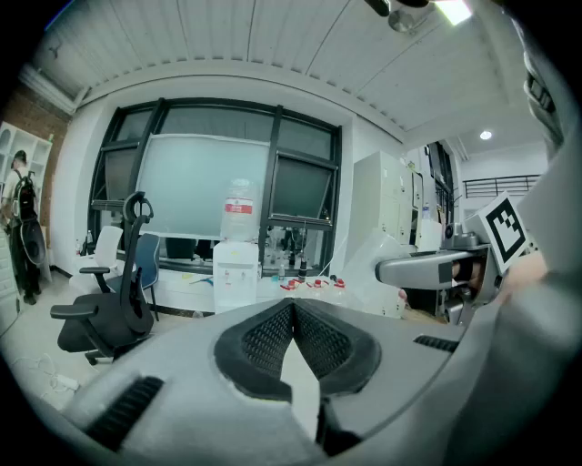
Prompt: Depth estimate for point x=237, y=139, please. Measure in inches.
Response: Somewhere near 56.4 in.

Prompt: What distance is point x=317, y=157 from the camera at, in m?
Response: I'd estimate 1.635 m.

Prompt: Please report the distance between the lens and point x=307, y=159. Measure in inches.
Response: Close to 62.5 in.

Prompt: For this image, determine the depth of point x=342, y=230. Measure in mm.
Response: It's roughly 1631 mm from the lens.

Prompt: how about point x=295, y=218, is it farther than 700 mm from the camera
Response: yes

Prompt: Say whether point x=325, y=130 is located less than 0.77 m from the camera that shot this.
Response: no

